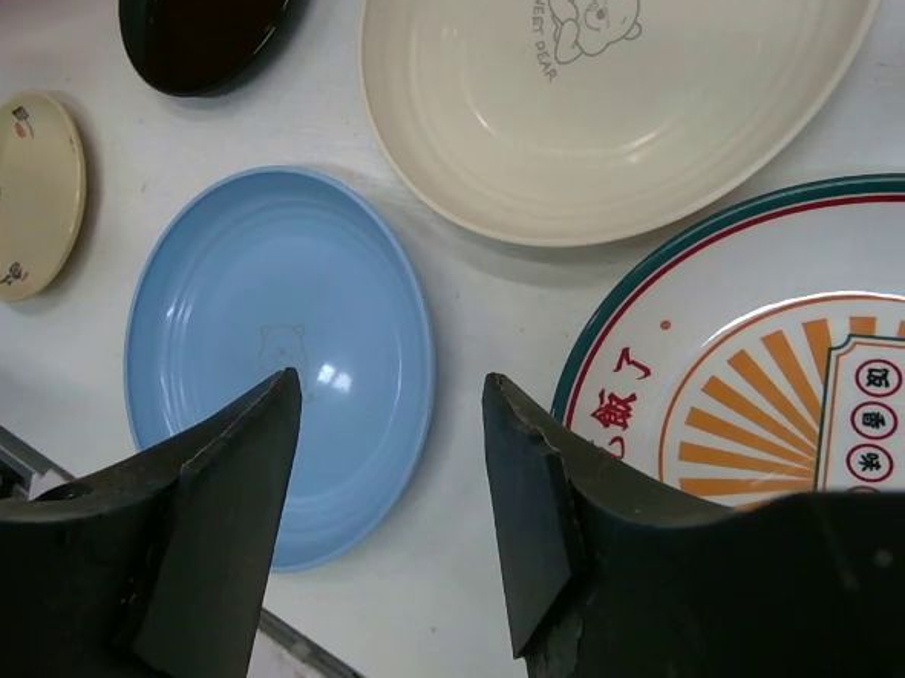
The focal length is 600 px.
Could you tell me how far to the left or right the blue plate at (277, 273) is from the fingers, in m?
Left by 0.069m

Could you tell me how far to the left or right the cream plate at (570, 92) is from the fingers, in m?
Right by 0.071m

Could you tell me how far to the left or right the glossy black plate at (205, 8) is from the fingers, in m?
Left by 0.120m

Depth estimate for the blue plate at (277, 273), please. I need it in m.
0.323m

